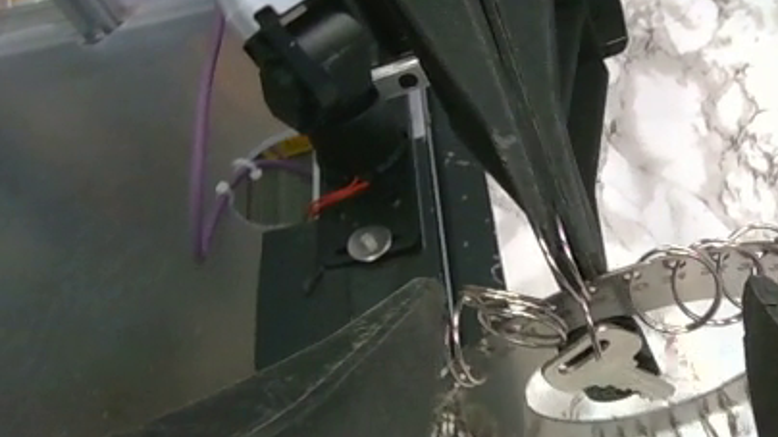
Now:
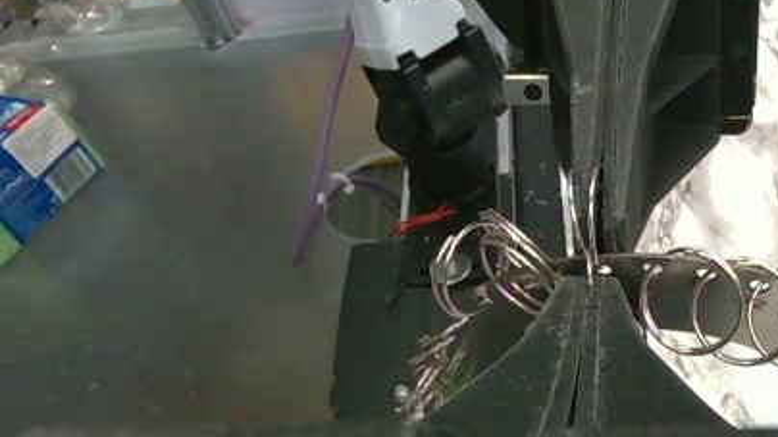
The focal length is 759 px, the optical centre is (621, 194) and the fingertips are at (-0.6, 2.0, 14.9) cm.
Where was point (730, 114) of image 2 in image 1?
[608, 41]
